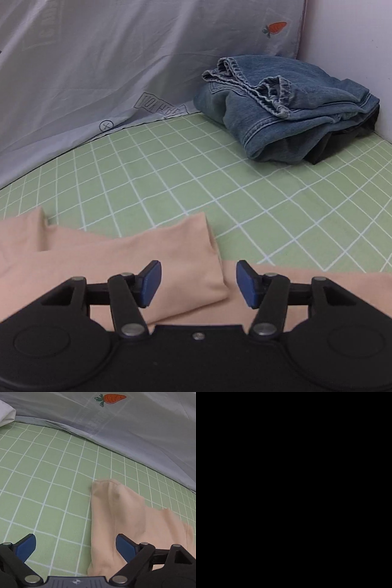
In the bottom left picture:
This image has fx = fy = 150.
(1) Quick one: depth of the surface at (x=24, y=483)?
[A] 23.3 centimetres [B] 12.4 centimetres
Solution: [A]
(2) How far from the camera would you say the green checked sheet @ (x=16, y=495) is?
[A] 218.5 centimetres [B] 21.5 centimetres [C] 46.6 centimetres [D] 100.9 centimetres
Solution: [B]
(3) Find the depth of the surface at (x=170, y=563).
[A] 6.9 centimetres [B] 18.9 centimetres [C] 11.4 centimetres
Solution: [A]
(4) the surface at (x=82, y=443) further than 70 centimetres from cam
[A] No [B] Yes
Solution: [A]
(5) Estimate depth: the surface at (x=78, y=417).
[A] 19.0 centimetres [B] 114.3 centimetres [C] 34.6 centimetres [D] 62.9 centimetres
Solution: [C]
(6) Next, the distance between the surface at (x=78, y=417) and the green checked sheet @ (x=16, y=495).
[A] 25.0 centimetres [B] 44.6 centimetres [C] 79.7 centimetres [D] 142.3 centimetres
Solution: [A]
